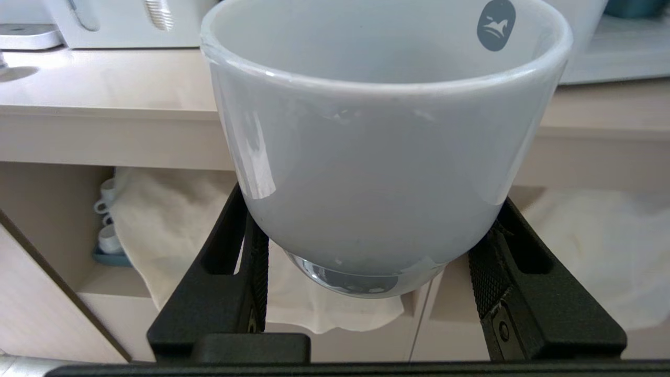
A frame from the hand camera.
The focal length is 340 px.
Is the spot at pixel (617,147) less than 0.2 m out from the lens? no
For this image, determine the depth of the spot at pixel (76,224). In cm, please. Close to 78.8 cm.
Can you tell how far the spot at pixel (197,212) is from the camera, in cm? Close to 75.2 cm.
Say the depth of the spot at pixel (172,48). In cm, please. About 64.8 cm from the camera.
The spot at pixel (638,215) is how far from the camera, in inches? The camera is 24.3 in from the spot at pixel (638,215).
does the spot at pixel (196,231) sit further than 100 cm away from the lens no
